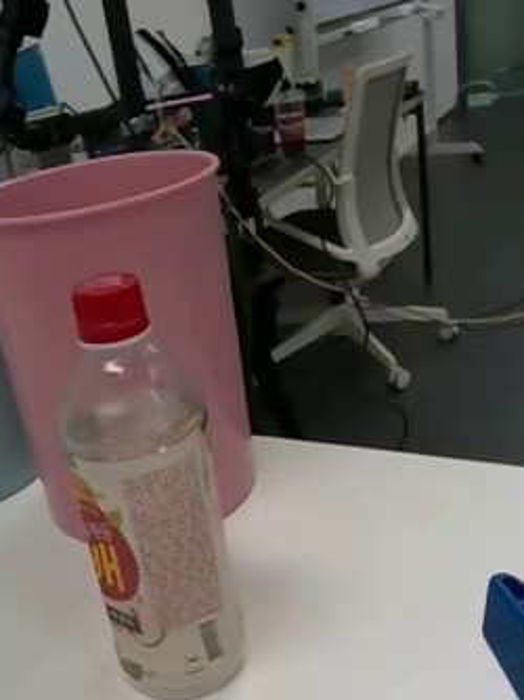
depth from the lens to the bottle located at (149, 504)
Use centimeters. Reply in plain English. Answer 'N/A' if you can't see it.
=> From the lens, the bottle located at (149, 504) is about 36 cm away.
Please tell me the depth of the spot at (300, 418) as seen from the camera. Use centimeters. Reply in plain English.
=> Along the camera's viewing axis, the spot at (300, 418) is 238 cm out.
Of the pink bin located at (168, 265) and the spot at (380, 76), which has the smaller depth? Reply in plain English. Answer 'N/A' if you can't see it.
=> Of the pink bin located at (168, 265) and the spot at (380, 76), the camera is closer to the pink bin located at (168, 265).
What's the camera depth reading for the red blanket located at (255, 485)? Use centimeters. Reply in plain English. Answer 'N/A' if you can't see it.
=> N/A
